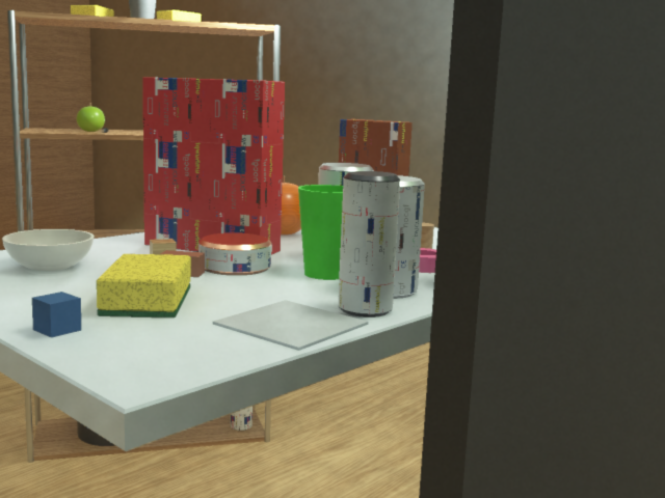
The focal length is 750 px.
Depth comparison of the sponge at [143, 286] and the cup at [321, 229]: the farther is the cup.
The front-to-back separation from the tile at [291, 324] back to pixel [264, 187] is 0.25 m.
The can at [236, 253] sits 0.84 m from the camera.
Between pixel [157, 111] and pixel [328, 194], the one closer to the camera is pixel [328, 194].
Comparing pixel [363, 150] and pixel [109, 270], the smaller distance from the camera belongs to pixel [109, 270].
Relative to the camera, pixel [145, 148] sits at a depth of 0.96 m.
